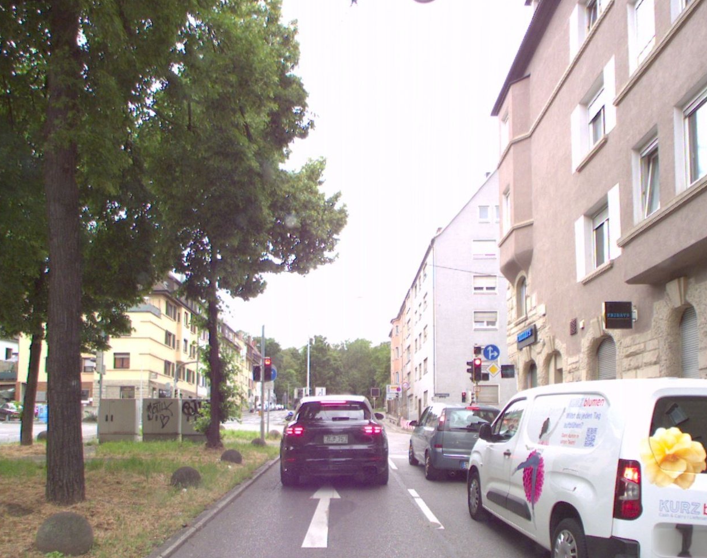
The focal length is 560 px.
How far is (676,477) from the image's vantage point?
3.76m

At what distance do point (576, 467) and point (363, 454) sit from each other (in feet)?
17.5

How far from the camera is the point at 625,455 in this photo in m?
3.84

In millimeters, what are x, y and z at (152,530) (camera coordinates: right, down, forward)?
(-2242, 2722, 5673)

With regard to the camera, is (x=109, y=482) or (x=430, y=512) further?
(x=109, y=482)

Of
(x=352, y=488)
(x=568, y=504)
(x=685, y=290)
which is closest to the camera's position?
(x=568, y=504)

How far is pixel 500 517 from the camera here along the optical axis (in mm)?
5990

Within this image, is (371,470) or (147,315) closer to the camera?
(371,470)

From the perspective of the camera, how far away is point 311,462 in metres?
9.19

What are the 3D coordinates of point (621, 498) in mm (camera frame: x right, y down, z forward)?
(1891, 1527, 3774)

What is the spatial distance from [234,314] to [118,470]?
6076 mm

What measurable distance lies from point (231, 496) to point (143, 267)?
386cm

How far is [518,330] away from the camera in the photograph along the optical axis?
853 inches

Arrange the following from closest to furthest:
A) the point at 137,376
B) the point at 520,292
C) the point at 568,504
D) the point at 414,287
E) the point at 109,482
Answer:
the point at 568,504 → the point at 109,482 → the point at 520,292 → the point at 137,376 → the point at 414,287

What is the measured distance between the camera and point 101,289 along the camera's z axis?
9521 mm

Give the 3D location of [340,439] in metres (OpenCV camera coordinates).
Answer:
(-0.23, 2.73, 9.28)

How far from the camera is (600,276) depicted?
15.1 metres

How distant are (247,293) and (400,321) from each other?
2118 inches

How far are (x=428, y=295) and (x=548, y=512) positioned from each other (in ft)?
136

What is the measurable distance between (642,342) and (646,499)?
9974mm

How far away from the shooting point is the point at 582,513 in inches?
159

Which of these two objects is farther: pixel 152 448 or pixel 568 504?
pixel 152 448

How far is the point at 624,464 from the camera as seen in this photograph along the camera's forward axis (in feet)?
12.1
